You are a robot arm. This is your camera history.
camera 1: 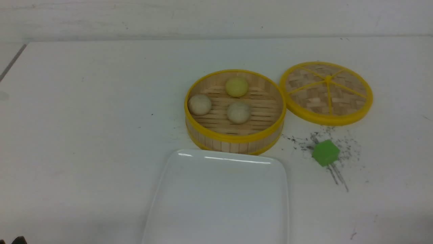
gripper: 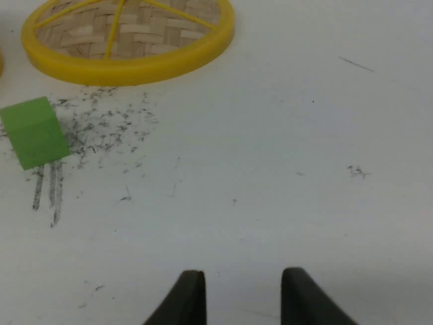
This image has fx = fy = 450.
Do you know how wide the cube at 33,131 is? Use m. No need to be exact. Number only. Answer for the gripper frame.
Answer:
0.03
